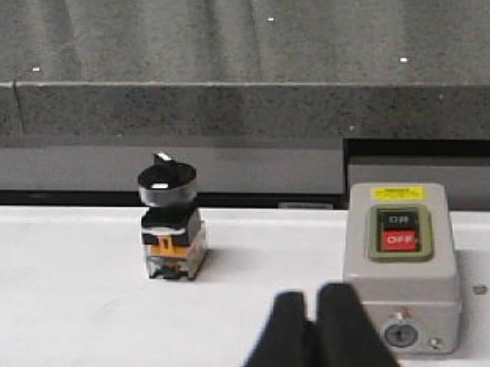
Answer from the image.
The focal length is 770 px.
To pick up the grey switch box at (401,267), how wide is it across?
I'd estimate 2.2 inches.
